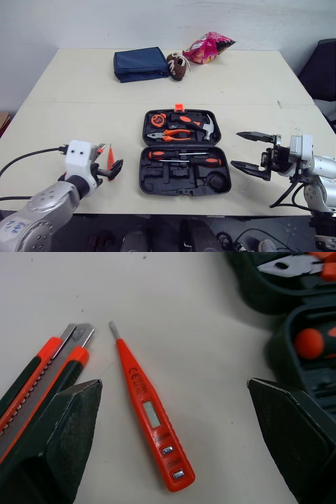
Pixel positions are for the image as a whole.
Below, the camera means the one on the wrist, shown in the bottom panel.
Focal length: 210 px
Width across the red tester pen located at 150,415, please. 0.018m
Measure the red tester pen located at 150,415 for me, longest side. 0.111m
